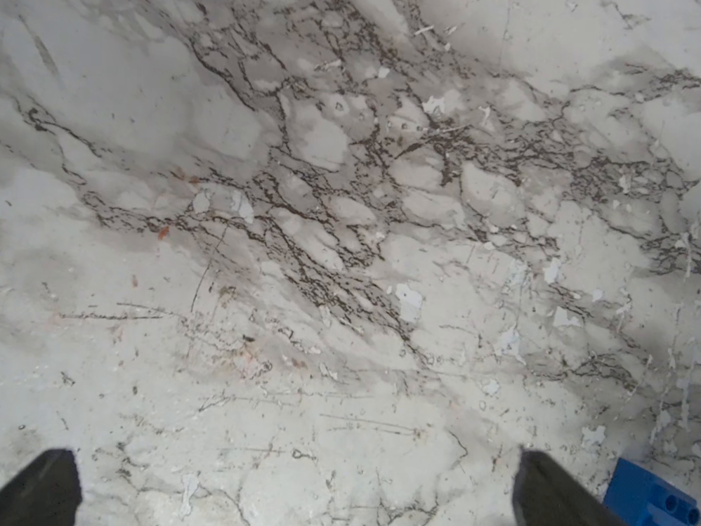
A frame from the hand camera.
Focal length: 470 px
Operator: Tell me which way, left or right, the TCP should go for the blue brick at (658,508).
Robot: right
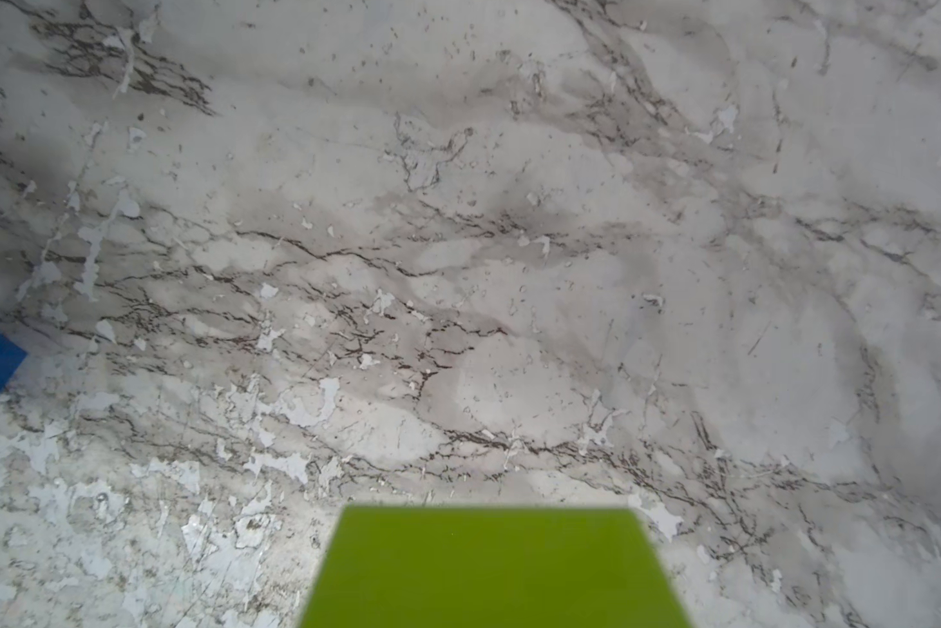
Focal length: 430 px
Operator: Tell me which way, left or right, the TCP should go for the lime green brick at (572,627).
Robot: right
